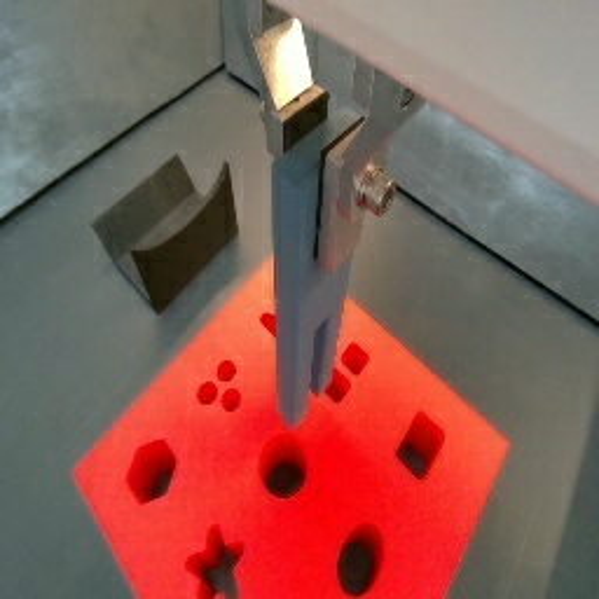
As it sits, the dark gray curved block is 6 cm tall.
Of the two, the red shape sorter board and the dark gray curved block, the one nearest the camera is the red shape sorter board.
